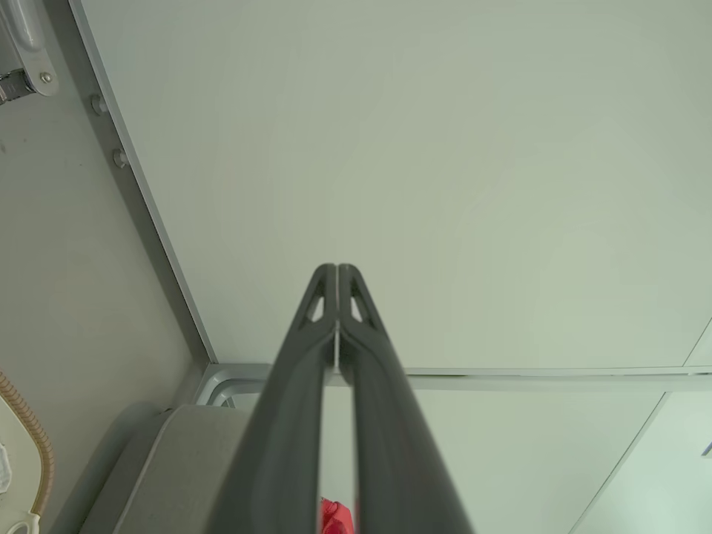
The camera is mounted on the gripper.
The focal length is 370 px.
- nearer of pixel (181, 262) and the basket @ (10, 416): the basket @ (10, 416)
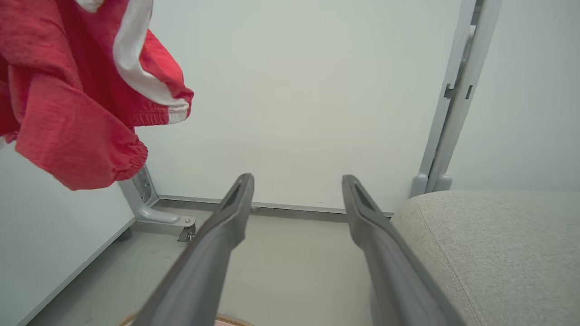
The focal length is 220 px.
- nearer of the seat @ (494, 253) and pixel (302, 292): the seat @ (494, 253)
